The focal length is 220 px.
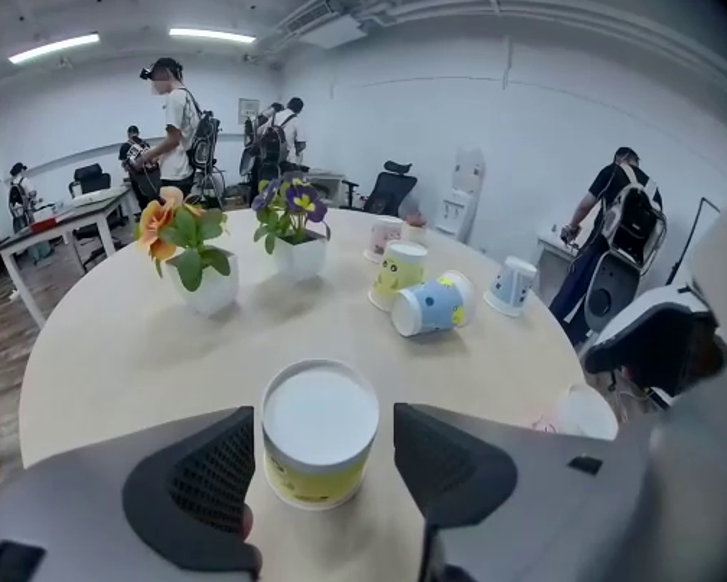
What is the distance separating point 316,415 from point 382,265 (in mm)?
230

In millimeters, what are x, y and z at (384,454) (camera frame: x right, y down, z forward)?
(20, 124, 143)

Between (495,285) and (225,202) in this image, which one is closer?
(495,285)

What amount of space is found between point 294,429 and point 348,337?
0.564 ft

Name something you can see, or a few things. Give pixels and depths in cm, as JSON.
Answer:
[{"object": "yellow cup", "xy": [318, 435], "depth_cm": 7.4}]

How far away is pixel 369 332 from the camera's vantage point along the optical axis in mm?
259

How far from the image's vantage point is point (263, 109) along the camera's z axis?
3562 millimetres

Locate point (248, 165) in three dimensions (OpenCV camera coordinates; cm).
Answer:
(-152.0, -178.2, 252.0)

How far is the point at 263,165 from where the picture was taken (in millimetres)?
2190

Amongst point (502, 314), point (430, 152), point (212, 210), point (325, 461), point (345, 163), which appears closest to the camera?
point (325, 461)

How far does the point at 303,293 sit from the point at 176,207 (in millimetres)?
195

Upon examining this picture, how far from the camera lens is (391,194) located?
236.9 cm

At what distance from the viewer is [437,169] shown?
2348mm

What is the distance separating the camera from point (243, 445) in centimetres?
6.4

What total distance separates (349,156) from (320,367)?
3.613 m

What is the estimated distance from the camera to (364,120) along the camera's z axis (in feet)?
8.917

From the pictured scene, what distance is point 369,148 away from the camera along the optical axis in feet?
9.183

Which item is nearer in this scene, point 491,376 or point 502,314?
point 491,376
